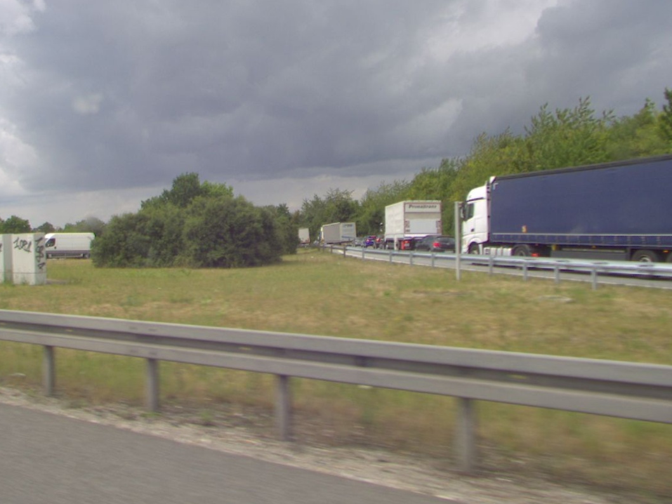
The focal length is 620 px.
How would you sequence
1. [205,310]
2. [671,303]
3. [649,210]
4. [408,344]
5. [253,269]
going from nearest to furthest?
[408,344] → [205,310] → [671,303] → [649,210] → [253,269]

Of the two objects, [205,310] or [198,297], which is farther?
[198,297]

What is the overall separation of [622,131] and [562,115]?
8.51 meters

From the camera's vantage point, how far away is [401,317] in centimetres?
1229

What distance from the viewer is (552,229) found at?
26.8m

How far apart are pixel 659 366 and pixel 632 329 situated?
8.69 ft

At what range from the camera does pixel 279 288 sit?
17678 millimetres

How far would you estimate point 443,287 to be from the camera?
61.3 feet

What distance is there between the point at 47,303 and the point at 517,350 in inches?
441

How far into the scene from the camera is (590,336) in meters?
10.9

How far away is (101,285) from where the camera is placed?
65.8ft

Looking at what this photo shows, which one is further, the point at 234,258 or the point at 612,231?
the point at 234,258

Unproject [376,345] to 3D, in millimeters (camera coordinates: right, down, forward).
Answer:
(548, 1306, 9347)

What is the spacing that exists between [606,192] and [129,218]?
885 inches

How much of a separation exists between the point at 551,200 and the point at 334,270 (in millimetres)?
9112

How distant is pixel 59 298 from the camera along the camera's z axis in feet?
51.9

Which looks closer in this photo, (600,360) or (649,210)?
(600,360)

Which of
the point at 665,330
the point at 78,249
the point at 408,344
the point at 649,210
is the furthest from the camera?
the point at 78,249

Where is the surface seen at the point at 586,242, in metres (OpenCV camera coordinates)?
(9.18, -0.36, 25.14)

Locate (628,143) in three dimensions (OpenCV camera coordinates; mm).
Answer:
(15638, -5779, 36800)

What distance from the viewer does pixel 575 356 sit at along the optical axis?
9.10 m

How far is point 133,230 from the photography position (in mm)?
32601

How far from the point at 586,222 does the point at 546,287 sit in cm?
747
